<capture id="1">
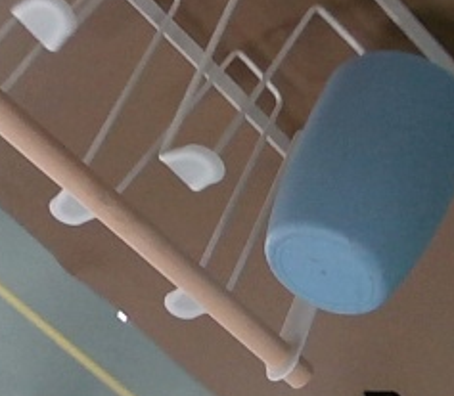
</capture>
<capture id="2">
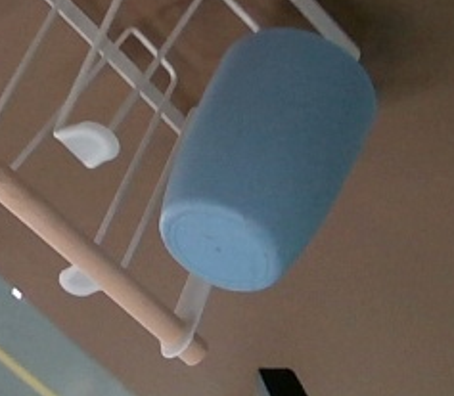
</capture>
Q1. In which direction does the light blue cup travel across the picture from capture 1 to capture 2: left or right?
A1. left

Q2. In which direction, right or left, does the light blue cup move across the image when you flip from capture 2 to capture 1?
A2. right

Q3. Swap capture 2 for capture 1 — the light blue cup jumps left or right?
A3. right

